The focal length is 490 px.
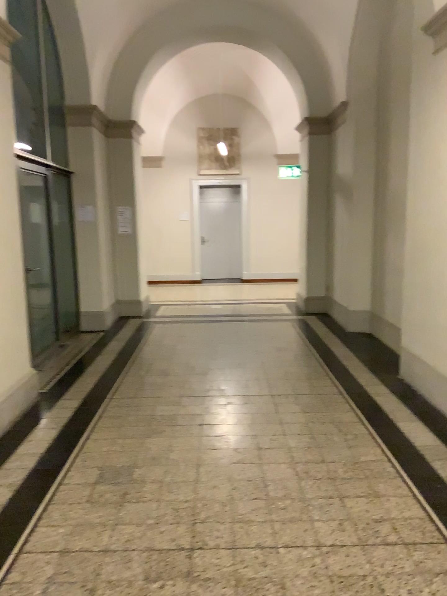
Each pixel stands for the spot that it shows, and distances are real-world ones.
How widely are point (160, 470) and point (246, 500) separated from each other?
24.2 inches

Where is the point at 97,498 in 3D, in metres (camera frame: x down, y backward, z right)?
(1.15, -2.75, -0.69)

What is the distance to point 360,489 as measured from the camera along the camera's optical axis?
281 cm

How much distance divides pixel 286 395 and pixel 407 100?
112 inches

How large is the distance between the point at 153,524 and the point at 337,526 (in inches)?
36.6

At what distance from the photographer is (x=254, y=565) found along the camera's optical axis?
221cm

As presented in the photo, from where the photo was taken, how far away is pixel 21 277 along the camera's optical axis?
12.7 ft

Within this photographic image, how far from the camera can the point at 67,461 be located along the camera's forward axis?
10.3 feet

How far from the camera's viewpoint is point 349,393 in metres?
4.28

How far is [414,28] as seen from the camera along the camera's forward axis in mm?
4316

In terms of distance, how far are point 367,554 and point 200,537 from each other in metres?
0.79

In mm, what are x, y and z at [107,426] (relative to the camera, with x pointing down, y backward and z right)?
(1008, -3701, -864)

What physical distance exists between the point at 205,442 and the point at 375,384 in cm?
184

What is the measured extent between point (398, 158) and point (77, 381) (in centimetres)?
370

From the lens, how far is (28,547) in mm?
2361

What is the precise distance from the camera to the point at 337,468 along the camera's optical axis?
9.99ft

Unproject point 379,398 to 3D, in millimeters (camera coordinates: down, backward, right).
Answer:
(890, -4125, 1310)

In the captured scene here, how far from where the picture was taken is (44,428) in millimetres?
3705
